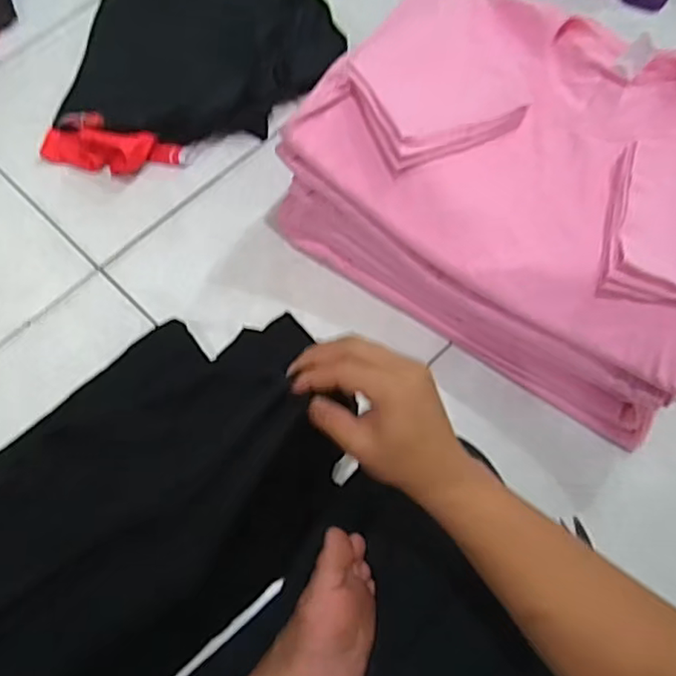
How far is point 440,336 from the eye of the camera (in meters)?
0.81

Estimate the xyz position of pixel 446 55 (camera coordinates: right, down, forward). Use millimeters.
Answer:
(114, -327, 816)

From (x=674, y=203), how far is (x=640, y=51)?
7.72 inches

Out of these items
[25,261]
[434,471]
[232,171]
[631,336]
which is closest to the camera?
[434,471]

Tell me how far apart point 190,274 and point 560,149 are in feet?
1.52

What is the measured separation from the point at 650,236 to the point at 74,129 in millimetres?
741

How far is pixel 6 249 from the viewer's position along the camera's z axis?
788 mm

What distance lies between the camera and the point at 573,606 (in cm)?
41.2

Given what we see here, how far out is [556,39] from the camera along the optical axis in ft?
2.77

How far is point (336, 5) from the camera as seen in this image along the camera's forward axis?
3.534 feet

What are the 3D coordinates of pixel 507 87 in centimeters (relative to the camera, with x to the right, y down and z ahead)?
(18.3, -28.2, 80.8)

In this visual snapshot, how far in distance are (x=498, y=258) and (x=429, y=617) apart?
0.41 meters

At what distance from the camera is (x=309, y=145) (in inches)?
28.33

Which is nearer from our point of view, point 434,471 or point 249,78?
point 434,471

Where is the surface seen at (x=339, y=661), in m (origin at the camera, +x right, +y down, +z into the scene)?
(0.001, 0.268, 0.455)

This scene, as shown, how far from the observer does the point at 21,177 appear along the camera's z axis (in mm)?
840

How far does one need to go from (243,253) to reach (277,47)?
0.34 meters

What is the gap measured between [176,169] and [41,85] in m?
0.29

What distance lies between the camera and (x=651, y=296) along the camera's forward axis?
684 millimetres

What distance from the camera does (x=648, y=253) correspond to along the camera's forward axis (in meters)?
0.70

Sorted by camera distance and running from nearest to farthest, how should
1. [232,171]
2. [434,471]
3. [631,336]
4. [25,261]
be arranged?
1. [434,471]
2. [631,336]
3. [25,261]
4. [232,171]

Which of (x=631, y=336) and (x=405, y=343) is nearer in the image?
(x=631, y=336)
